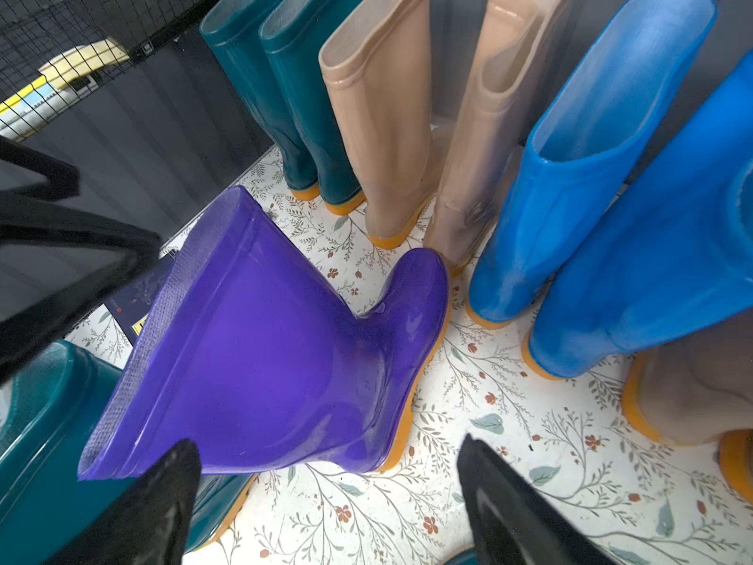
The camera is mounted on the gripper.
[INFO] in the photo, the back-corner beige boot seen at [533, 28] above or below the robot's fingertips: above
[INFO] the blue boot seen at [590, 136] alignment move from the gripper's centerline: 0.141m right and 0.075m up
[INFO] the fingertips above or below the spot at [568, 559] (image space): above
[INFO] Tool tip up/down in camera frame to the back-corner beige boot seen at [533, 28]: up
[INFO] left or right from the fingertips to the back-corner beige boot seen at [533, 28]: right
